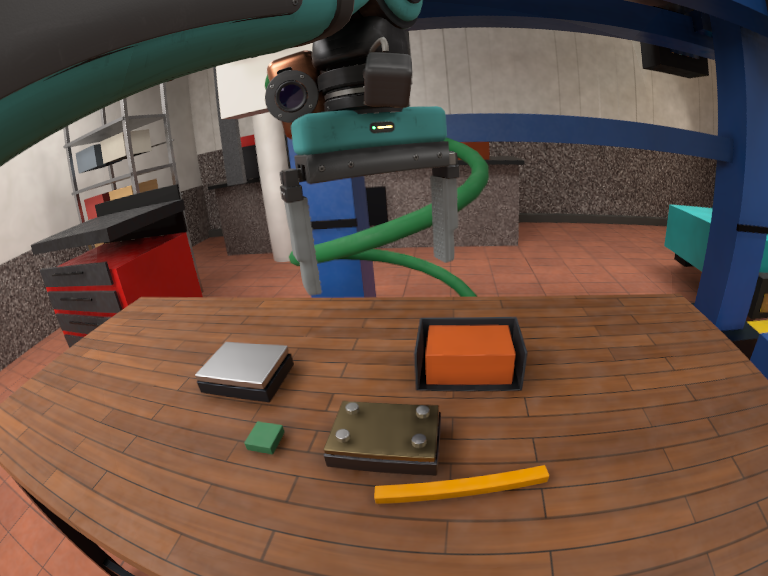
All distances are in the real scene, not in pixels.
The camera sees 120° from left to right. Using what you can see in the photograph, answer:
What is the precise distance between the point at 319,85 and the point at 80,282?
2.409m

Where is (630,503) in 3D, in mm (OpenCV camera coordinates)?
(333, 291, 356)

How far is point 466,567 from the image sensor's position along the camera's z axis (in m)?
0.331

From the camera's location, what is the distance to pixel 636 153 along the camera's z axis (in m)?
4.337

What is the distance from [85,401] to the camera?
2.075 feet

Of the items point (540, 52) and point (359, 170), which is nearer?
point (359, 170)

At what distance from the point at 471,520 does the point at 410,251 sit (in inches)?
150.80

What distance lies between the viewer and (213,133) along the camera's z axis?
209.29 inches

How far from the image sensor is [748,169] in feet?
3.708

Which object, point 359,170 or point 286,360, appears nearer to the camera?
point 359,170

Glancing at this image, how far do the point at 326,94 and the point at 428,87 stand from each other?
5.130 m

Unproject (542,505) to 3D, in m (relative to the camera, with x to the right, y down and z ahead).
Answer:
(0.209, 0.287, 0.393)

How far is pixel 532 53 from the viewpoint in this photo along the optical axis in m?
4.094

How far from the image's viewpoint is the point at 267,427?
0.559 meters

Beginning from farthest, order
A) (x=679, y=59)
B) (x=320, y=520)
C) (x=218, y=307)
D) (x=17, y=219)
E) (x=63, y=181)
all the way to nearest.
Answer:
(x=63, y=181)
(x=17, y=219)
(x=679, y=59)
(x=218, y=307)
(x=320, y=520)

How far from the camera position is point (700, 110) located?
3759 mm

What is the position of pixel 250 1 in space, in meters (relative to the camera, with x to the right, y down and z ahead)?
(-0.055, -0.119, 0.112)

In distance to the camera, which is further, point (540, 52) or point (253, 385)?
point (540, 52)

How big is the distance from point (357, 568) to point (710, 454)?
55.7 centimetres

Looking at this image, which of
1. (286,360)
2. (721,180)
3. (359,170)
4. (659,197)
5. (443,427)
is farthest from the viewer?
(659,197)

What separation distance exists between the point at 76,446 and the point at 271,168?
146.61 inches

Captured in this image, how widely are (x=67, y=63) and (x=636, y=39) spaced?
2595 mm

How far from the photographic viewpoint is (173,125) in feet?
15.798
